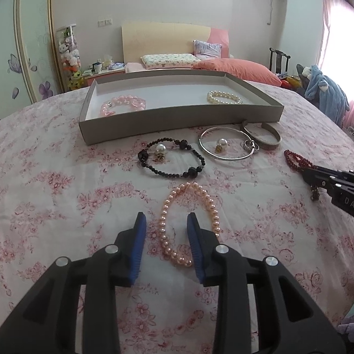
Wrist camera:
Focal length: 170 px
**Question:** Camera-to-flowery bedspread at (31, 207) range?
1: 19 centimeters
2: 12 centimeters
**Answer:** 2

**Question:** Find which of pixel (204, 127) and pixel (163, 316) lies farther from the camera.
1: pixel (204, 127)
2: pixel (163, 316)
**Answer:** 1

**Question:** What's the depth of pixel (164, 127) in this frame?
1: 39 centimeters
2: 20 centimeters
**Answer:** 2

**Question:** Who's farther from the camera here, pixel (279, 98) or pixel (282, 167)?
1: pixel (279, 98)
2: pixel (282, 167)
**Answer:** 1

